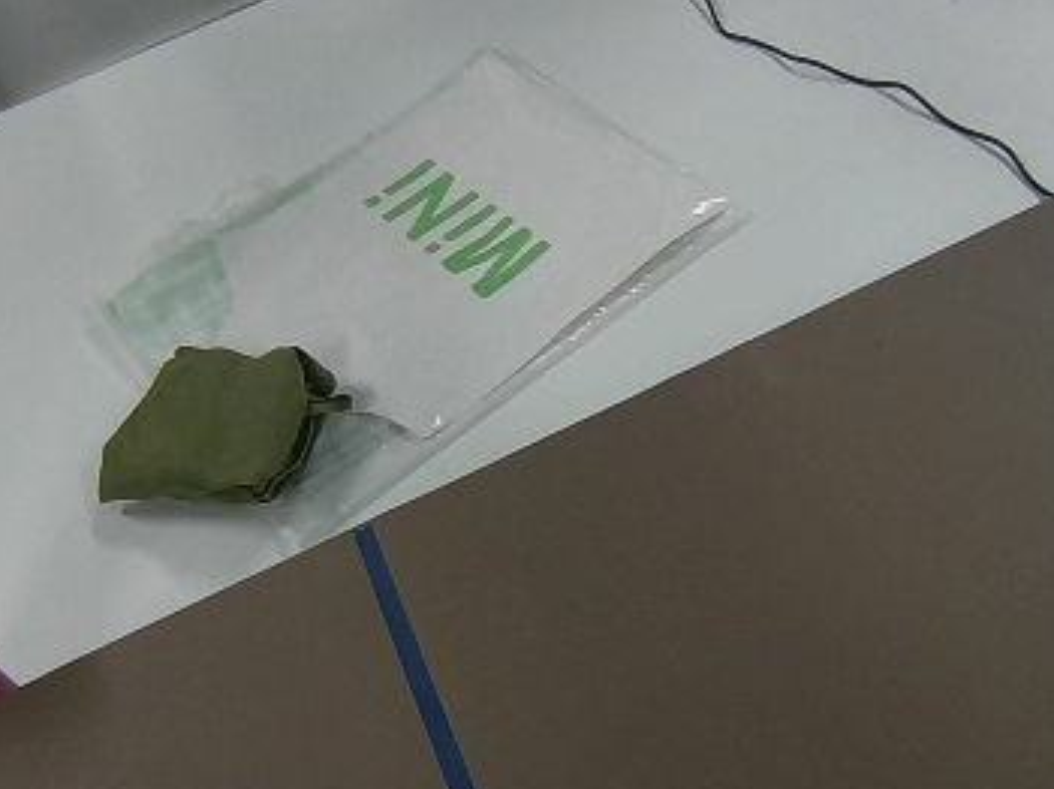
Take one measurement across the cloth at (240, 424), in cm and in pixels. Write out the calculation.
Real size ≈ 12.2 cm
Opposite edges: (121, 424), (317, 424)
Size in the image = 317 − 121 = 196 px
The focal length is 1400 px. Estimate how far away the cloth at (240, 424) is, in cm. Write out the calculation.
Depth = focal length × real size ÷ size in the image = 1400 × 12.2 ÷ 196 = 87.1 cm
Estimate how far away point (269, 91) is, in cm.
109.2
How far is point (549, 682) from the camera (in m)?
0.607
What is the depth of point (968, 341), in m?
0.679
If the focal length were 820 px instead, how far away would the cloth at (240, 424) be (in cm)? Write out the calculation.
Depth = focal length × real size ÷ size in the image = 820 × 12.2 ÷ 196 = 51.0 cm
